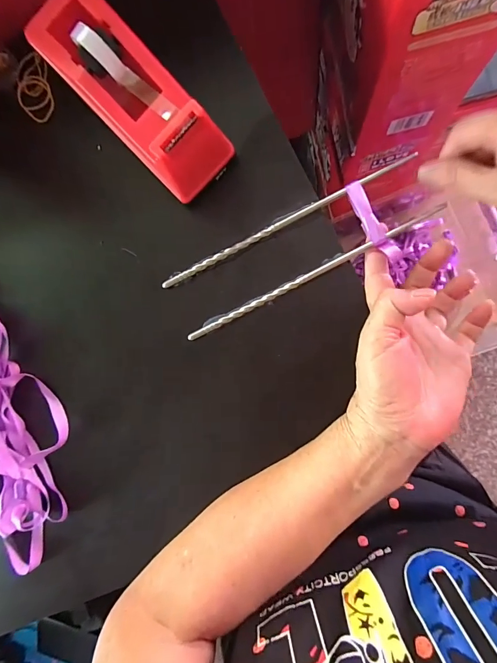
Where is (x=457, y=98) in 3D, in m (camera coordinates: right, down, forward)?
(0.228, -0.254, 0.387)

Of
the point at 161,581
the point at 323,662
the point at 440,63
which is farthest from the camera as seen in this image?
the point at 440,63

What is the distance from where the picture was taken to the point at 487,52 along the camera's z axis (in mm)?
310

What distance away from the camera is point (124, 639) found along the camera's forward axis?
0.227 meters

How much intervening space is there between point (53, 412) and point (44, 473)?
58 mm

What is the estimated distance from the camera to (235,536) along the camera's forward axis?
9.49 inches

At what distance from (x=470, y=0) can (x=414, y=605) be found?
1.329 ft

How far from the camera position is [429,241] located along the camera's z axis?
724mm

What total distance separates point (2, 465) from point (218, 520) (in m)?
0.203

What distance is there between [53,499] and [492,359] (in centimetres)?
106.9

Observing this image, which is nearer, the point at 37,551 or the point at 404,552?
the point at 404,552

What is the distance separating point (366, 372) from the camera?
9.11 inches

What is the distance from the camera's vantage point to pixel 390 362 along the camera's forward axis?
8.68 inches

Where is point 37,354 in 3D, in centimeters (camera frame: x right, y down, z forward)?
(-19.9, 2.1, 33.6)

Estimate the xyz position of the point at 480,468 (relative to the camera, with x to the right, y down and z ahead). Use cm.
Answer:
(63.9, 37.6, 97.6)

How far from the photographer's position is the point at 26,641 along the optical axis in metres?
0.688

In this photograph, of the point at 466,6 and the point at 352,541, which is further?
the point at 352,541

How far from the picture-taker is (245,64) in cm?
29.5

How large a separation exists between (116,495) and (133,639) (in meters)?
0.115

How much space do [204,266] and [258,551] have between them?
0.699ft

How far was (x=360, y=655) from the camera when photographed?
0.193 m

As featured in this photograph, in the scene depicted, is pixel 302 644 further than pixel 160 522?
No

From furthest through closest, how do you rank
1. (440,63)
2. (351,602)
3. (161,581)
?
(440,63)
(161,581)
(351,602)
